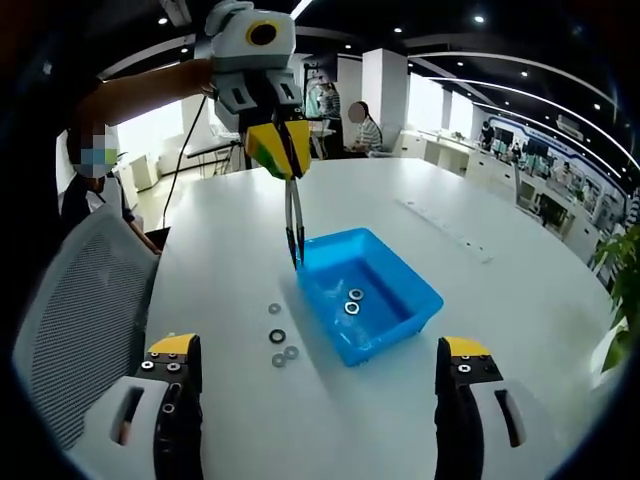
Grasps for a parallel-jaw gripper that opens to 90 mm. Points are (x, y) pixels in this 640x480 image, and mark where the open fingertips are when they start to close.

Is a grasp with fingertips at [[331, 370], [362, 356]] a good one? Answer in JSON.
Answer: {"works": false, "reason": "finger_hits_object"}

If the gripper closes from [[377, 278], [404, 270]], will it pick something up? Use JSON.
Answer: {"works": true}

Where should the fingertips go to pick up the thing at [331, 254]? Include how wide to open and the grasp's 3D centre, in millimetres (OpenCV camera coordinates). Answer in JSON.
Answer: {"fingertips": [[314, 331], [344, 322]], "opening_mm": 34, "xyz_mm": [8, 86, 208]}

